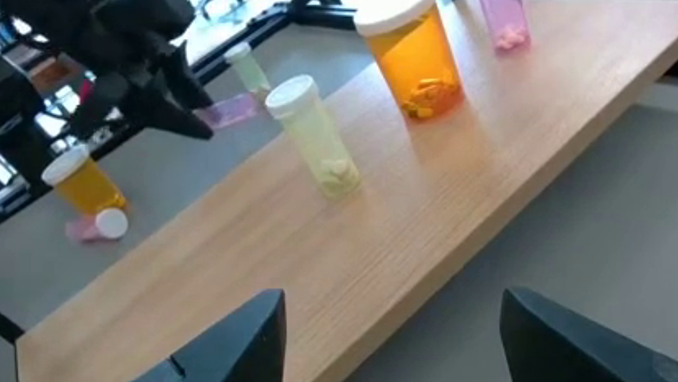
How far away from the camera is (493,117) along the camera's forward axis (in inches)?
11.18

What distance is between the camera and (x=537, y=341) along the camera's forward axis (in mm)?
91

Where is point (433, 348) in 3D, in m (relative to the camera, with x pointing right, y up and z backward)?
(0.044, -0.074, -0.246)

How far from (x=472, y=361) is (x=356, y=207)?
9.5cm

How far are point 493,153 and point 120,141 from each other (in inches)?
21.43

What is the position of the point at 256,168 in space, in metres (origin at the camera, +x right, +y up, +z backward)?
(-0.054, 0.015, -0.359)

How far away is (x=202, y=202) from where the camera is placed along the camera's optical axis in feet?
1.170

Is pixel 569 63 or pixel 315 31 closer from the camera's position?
pixel 569 63

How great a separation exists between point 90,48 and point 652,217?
1.361ft

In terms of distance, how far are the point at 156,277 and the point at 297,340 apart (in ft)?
0.410

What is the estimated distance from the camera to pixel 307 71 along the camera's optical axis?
0.593 m

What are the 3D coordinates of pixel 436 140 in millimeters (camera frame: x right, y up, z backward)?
(53, 27, -291)

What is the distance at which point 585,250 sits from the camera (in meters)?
0.250

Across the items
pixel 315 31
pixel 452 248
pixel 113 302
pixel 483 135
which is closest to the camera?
pixel 452 248

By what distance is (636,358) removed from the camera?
73 millimetres

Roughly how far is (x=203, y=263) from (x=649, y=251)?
0.738ft

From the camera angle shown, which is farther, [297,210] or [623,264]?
[297,210]

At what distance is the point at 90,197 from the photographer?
1.660 feet

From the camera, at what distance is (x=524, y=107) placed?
0.278 metres

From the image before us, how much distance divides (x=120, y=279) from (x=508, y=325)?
0.281 meters

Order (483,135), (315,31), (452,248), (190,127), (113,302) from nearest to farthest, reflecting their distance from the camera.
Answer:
1. (452,248)
2. (483,135)
3. (113,302)
4. (190,127)
5. (315,31)

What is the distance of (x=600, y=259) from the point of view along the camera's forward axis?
243 millimetres
